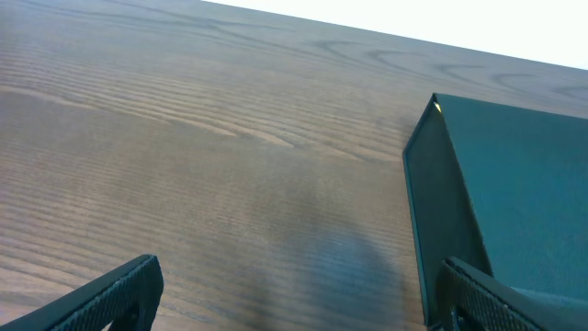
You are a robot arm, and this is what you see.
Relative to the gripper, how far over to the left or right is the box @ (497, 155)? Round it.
From here, 15 cm to the right.
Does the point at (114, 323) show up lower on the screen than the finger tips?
Yes.
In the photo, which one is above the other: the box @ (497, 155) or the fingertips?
In the photo, the box @ (497, 155) is above the fingertips.
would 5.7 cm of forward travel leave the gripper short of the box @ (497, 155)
yes
